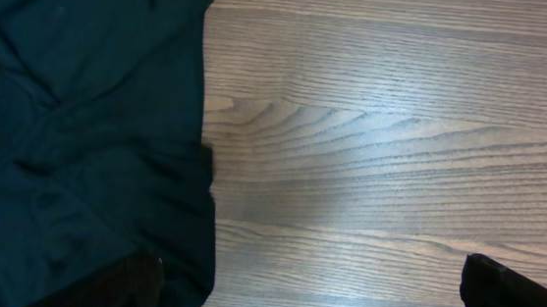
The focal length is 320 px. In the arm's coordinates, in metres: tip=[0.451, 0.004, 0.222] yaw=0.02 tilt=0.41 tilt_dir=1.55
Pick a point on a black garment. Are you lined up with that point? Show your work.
Black garment: pixel (105, 161)
Going straight down, the gripper lands at: (307, 176)
Gap right in the image ≈ -0.191 m
Gap up in the image ≈ 0.015 m
Image right, in the arm's axes = (cos(yaw), sin(yaw)) = (cos(0.02), sin(0.02)) = (1.000, 0.020)
Image up, in the arm's axes = (-sin(yaw), cos(yaw)) = (-0.020, 1.000)
Move = gap right × image right + gap up × image up = -0.191 × (1.000, 0.020) + 0.015 × (-0.020, 1.000) = (-0.191, 0.011) m
Target = tip + move = (0.451, 0.004) + (-0.191, 0.011) = (0.260, 0.015) m
Distance to move = √((-0.191)² + 0.011²) = 0.191 m
Lined up (within 0.02 m)? 0.191 ≥ 0.02, so no
